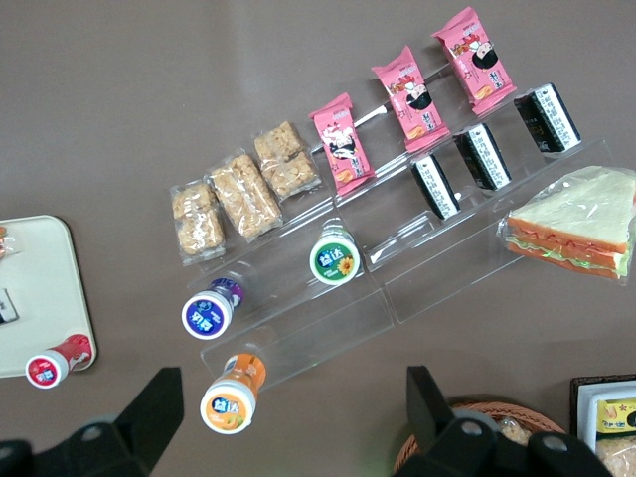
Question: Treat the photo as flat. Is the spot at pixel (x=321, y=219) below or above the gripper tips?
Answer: The spot at pixel (x=321, y=219) appears above the gripper tips in the photo.

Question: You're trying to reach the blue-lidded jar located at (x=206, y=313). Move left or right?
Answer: Left, judging by the image.

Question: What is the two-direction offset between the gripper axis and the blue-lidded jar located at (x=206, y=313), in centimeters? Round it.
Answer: Shift 13 centimeters left and 7 centimeters down.

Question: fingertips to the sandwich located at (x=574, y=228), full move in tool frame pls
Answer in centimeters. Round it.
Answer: Go 24 centimeters right, 4 centimeters up and 20 centimeters forward.

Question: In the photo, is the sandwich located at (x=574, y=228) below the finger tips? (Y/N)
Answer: N.

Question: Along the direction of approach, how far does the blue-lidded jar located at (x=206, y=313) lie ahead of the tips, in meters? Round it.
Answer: About 0.28 meters.

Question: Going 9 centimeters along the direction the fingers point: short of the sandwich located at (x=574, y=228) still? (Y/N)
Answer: Y

